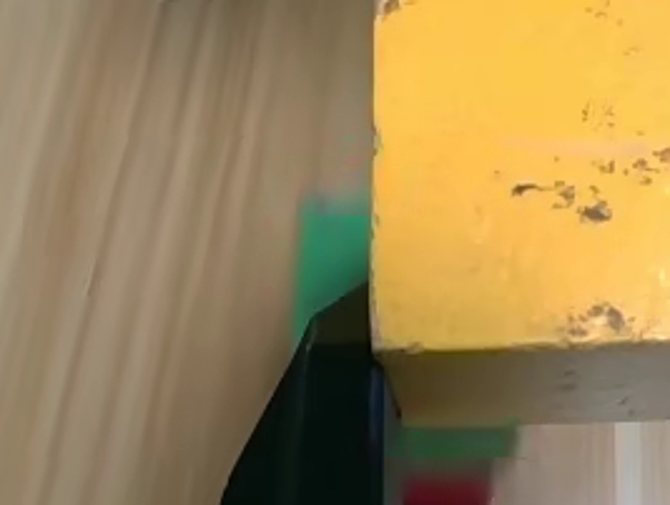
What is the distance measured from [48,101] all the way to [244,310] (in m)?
0.088

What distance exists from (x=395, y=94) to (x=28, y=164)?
202mm

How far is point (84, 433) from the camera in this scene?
247 millimetres

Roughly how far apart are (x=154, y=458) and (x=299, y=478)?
161mm

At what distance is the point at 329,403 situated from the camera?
0.099 metres

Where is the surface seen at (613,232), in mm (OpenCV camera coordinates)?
(27, -2, 95)

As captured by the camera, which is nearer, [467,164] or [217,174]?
[467,164]

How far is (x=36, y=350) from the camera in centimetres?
25.9

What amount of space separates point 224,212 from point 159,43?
0.061 metres

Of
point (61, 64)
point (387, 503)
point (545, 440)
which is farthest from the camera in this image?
point (61, 64)

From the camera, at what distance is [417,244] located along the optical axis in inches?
3.85

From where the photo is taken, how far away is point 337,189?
10.87 inches

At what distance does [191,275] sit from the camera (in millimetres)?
266

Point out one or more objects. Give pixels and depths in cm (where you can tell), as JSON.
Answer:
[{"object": "yellow block", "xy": [575, 192], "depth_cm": 9.7}, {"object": "green block", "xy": [352, 260]}]

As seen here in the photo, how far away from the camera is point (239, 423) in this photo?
24.6 centimetres

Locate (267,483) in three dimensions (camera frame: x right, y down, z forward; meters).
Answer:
(-0.006, 0.021, 0.091)

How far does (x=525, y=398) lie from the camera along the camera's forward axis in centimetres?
10.9

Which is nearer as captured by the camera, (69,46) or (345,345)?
(345,345)
